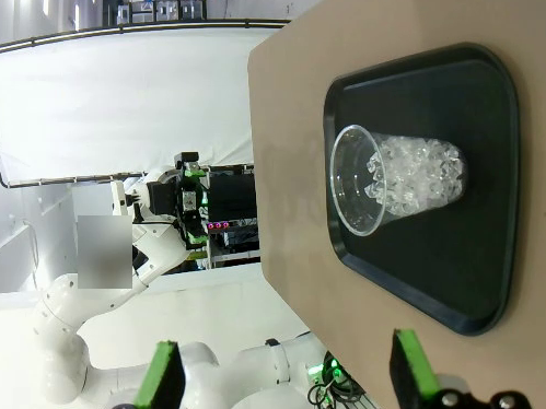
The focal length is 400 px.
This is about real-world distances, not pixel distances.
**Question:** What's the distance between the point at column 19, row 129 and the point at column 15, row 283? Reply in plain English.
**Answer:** Around 1840 millimetres.

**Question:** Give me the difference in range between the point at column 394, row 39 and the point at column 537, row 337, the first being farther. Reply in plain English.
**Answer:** The point at column 394, row 39 sits 146 millimetres further back.

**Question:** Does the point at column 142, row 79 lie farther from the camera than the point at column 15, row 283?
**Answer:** No.

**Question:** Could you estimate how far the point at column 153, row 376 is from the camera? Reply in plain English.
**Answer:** 113 millimetres, roughly.

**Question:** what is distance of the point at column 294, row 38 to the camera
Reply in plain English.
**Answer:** Somewhere near 665 millimetres.

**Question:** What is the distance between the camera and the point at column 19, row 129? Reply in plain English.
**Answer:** About 2180 millimetres.

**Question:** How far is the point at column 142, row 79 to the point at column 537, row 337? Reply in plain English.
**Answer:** About 2445 millimetres, straight-line.

